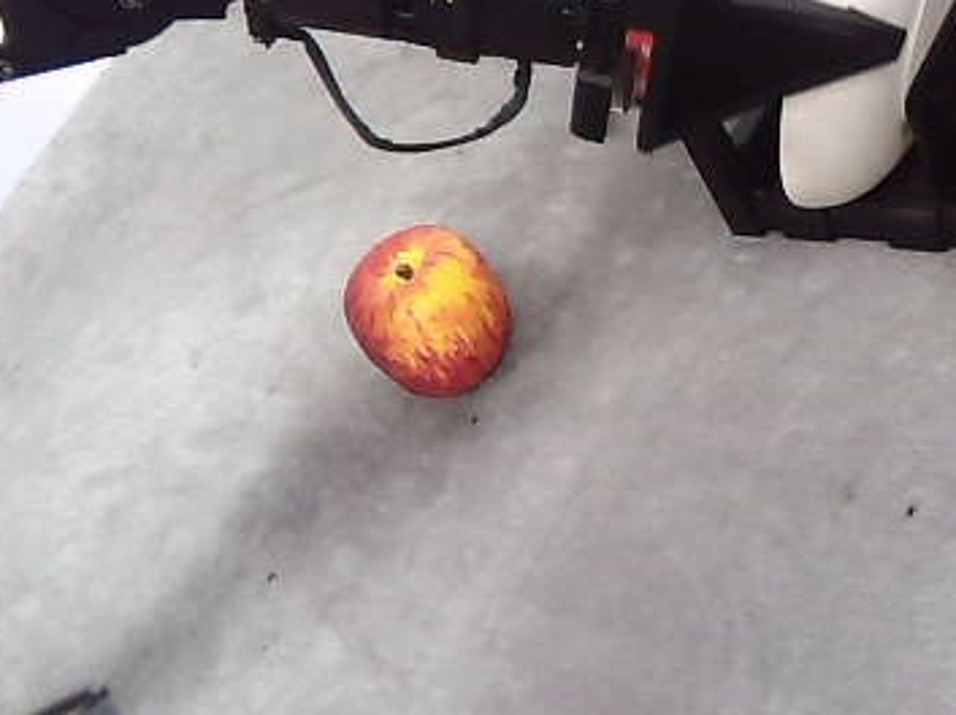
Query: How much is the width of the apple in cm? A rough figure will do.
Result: 8
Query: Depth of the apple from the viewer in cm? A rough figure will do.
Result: 53
